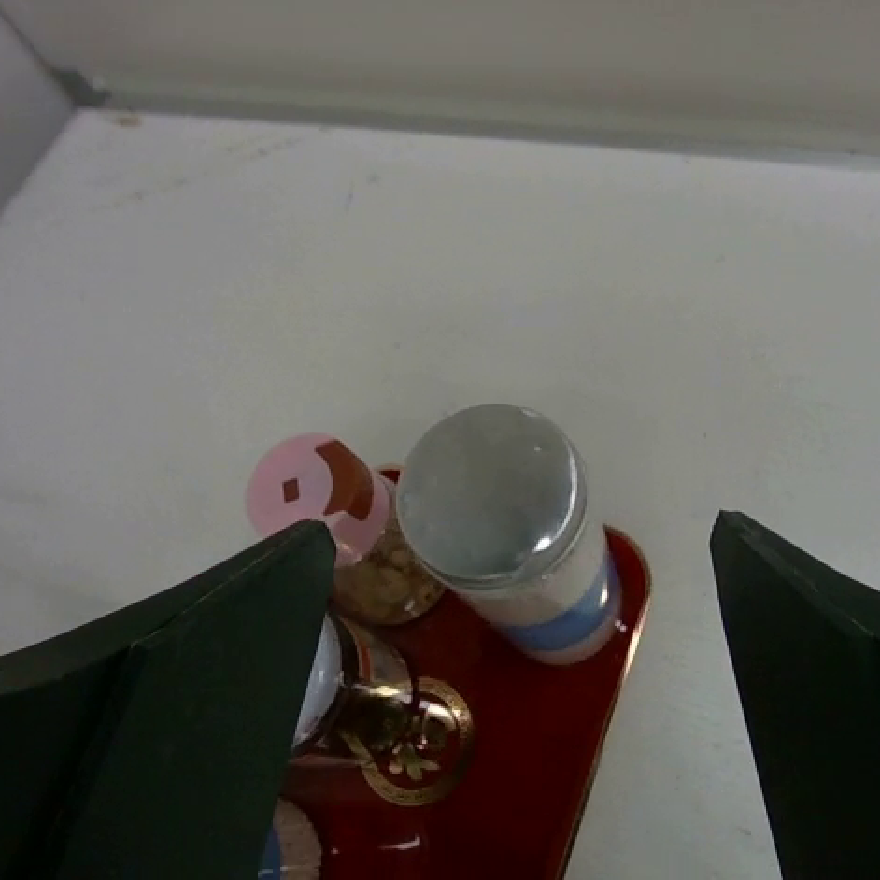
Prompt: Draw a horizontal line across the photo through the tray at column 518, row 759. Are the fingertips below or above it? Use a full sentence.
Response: The fingertips appear above the tray at column 518, row 759 in the photo.

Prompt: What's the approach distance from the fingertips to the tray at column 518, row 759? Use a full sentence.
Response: Counting only the direction the gripper points, the tray at column 518, row 759 is ahead of the jaw tips by 2 centimeters.

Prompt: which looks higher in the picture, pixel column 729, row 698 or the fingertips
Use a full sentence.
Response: The fingertips are higher in the picture.

